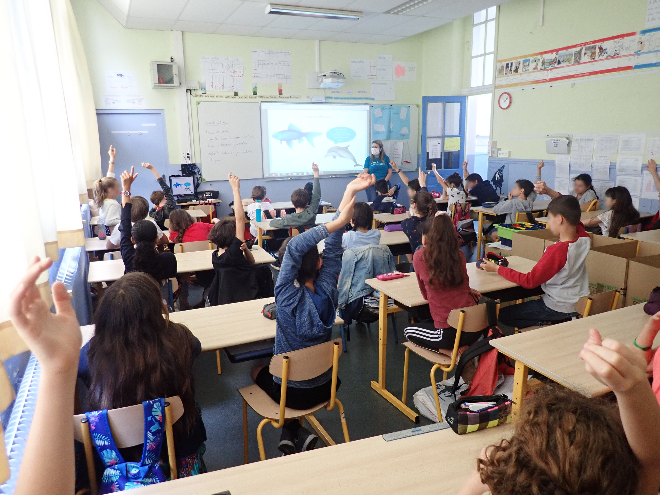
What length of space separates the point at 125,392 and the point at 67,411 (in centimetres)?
93

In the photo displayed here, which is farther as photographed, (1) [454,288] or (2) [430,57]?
(2) [430,57]

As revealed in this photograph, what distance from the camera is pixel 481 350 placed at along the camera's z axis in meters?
2.24

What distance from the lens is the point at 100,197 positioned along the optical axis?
187 inches

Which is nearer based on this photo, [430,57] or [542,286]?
[542,286]

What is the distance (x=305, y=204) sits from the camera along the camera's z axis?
4980mm

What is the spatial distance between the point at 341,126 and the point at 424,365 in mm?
6432

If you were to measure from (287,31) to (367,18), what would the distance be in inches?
56.4

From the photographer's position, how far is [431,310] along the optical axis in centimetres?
278

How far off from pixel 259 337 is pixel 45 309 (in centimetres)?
162

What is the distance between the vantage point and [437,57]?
9.05 m

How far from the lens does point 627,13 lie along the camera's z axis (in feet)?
18.7

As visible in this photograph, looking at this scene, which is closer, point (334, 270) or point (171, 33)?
point (334, 270)

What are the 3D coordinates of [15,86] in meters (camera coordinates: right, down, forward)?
(-1.00, -0.51, 1.47)

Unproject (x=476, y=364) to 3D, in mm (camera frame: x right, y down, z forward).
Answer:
(784, 627, 2459)

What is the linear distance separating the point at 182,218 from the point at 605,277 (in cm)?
380

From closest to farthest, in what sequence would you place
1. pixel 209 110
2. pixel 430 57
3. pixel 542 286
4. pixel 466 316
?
pixel 466 316, pixel 542 286, pixel 209 110, pixel 430 57

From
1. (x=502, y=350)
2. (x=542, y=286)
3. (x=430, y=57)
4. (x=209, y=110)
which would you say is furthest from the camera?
(x=430, y=57)

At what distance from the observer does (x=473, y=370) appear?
2451 mm

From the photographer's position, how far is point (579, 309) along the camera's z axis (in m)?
2.63

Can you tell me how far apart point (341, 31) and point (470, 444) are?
781 cm

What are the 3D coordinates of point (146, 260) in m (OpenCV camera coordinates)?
(-1.30, 0.09, 3.26)

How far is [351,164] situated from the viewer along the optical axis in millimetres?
9250
